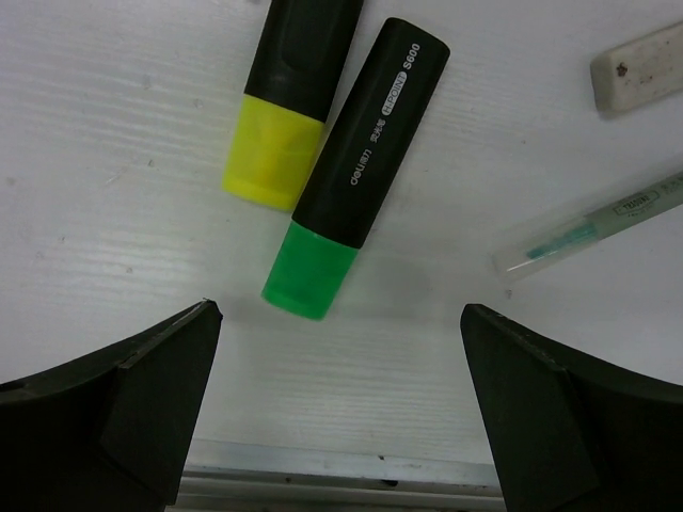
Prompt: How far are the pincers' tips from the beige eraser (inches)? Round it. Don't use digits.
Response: Five inches.

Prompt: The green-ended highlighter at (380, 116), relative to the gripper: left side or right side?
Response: Right.

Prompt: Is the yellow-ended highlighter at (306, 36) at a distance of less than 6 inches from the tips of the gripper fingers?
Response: Yes.

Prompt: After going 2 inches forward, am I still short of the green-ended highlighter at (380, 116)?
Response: No.

